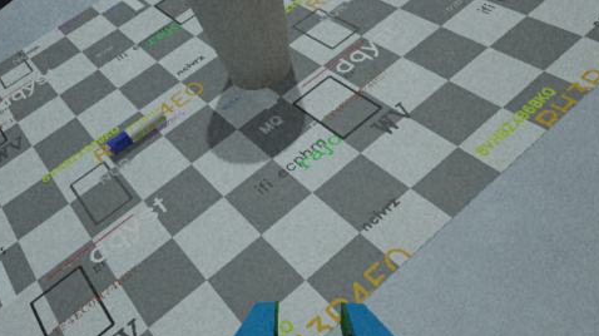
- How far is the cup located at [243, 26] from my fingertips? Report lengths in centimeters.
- around 19.4 centimeters
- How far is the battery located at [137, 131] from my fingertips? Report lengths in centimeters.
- around 21.8 centimeters
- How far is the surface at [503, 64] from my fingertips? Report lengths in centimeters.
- around 22.6 centimeters
